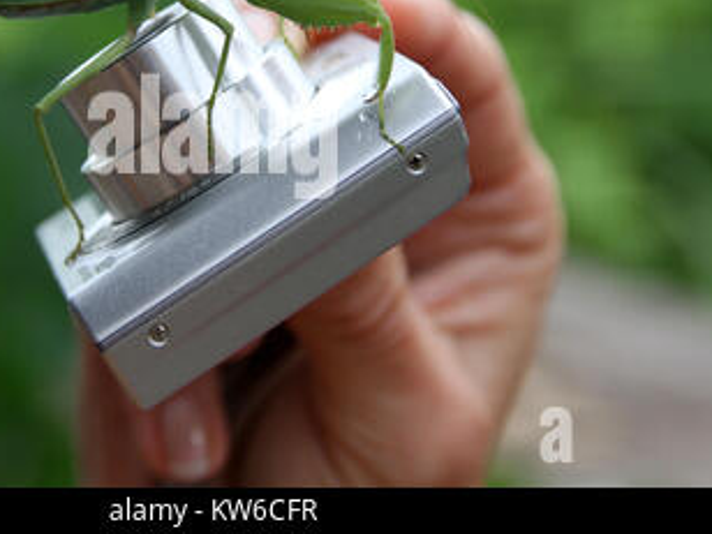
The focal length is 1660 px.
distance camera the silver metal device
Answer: around 235 mm
